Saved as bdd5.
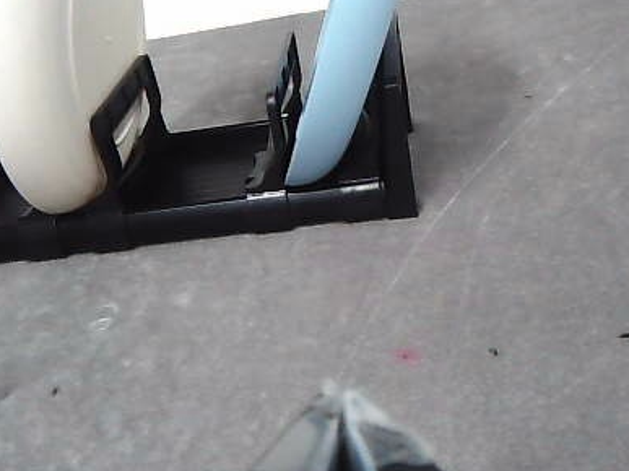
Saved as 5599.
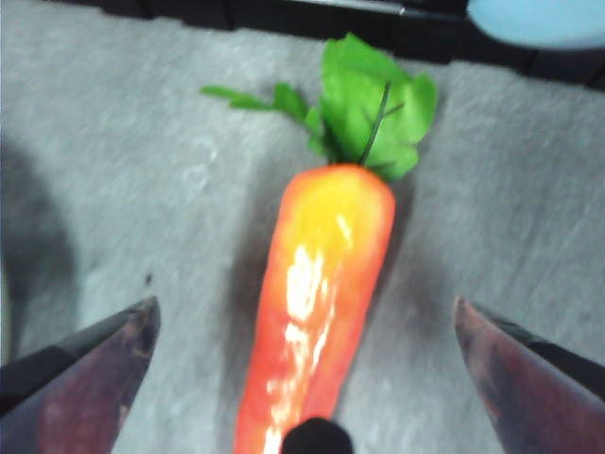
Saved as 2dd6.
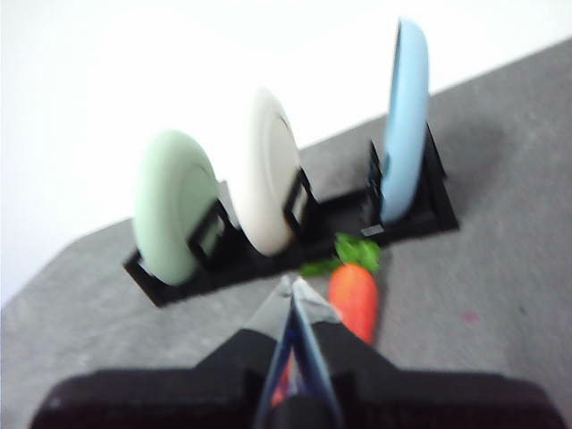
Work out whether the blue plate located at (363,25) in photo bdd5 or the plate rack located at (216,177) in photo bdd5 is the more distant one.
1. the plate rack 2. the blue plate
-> 1.
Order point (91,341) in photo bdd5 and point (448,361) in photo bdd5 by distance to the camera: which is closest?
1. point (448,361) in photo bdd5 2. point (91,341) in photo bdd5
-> 1.
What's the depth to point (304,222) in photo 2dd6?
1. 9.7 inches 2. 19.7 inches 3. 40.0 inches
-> 2.
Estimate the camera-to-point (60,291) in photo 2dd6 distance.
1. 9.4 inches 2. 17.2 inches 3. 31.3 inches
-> 3.
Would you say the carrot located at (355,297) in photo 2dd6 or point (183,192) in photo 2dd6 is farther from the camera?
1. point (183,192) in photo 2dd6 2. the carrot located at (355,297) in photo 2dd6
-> 1.
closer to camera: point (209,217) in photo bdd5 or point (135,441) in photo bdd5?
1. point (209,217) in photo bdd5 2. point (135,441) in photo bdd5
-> 2.
